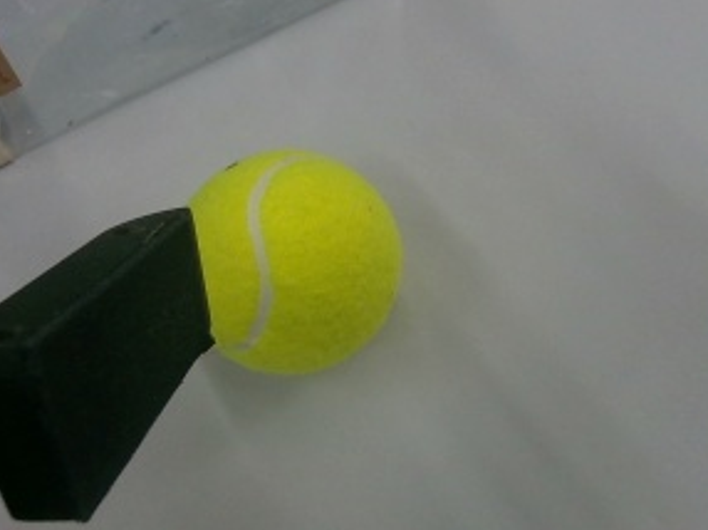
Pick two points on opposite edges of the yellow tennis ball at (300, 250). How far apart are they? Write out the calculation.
Actual span ≈ 6.1 cm
Edges: (284, 152), (319, 367)
Span in pixels = √((319 - 284)² + (367 - 152)²) = 218 px
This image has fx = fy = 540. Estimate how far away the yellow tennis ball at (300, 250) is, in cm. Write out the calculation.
Distance = focal length × actual span / span in pixels = 540 × 6.1 / 218 = 15.1 cm
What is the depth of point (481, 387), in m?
0.179
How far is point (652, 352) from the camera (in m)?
0.185
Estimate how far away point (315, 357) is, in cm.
14.8
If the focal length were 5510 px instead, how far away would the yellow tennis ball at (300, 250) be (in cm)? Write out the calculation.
Distance = focal length × actual span / span in pixels = 5510 × 6.1 / 218 = 154.2 cm
